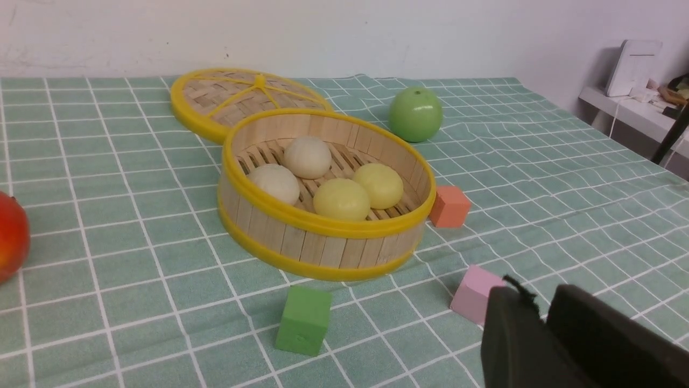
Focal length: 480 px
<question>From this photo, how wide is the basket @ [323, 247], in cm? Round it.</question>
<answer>20 cm.</answer>
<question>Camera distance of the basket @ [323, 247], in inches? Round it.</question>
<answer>17 in.</answer>
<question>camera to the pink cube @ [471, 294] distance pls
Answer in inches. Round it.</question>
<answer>17 in.</answer>
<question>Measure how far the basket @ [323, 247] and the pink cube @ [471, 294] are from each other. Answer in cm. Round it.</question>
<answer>14 cm.</answer>
